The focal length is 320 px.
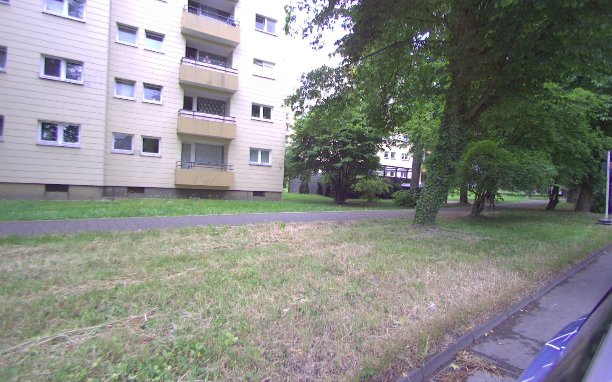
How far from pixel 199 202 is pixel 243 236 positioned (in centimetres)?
892

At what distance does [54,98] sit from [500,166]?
17295 millimetres

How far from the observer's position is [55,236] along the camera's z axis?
586cm

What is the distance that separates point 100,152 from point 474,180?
1526 cm

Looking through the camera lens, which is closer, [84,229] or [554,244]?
[84,229]

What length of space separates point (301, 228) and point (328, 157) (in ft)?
29.8

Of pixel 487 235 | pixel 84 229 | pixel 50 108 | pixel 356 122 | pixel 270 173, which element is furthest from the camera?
pixel 270 173

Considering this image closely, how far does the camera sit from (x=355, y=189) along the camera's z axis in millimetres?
23183

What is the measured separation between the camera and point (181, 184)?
17202 mm

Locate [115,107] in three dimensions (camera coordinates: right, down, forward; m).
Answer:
(-9.20, -3.78, 15.63)

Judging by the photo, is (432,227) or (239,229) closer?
(239,229)

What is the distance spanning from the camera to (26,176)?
42.3ft

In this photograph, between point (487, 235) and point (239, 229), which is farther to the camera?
point (487, 235)

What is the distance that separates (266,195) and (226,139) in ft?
13.4

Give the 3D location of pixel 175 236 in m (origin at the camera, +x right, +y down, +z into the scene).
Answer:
(-2.52, 0.94, 6.30)

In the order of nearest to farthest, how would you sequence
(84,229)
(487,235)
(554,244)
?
1. (84,229)
2. (554,244)
3. (487,235)

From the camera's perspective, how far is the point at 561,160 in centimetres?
1255

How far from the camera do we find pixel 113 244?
5.30m

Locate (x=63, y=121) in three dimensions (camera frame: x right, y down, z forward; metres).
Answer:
(-10.16, -2.69, 13.46)

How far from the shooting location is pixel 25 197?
12941mm

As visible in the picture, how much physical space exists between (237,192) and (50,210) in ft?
33.0

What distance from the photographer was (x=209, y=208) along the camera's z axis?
12852mm

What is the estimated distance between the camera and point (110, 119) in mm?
15538
